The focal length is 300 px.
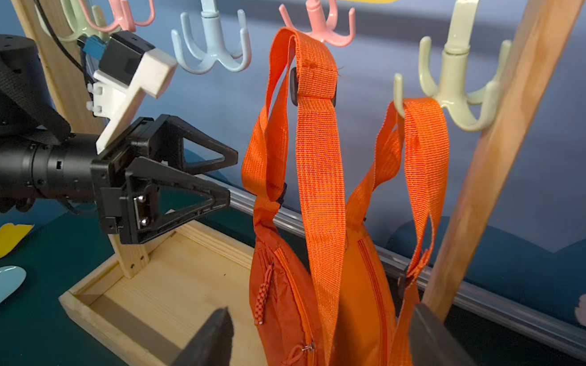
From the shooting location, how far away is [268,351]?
0.462m

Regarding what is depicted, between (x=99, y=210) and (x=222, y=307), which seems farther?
(x=222, y=307)

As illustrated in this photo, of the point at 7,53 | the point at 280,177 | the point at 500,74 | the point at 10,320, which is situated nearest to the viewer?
the point at 500,74

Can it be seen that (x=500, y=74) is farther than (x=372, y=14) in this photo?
No

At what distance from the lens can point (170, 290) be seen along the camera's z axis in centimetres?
61.5

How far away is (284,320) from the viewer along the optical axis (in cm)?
44.9

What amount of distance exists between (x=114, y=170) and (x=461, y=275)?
0.944 ft

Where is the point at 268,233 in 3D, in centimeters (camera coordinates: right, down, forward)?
(-3.6, 7.2, 47.8)

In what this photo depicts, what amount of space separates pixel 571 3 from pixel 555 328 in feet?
1.755

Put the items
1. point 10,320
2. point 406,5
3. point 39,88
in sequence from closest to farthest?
point 39,88
point 406,5
point 10,320

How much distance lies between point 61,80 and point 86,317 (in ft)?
1.151

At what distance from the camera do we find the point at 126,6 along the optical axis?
1.000ft

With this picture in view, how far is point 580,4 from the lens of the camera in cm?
13.3

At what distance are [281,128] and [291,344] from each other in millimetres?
289

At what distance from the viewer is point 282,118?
0.974 feet

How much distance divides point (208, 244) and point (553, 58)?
2.147 feet

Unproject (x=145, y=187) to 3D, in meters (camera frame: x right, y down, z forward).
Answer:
(-0.119, 0.003, 0.251)

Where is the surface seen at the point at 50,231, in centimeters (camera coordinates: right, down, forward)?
(-56.5, 10.3, 74.6)

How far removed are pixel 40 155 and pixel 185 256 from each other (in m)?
0.458

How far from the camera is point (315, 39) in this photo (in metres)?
0.238

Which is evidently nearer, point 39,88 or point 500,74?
point 500,74

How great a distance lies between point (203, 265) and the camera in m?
0.658

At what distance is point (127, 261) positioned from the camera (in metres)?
0.616
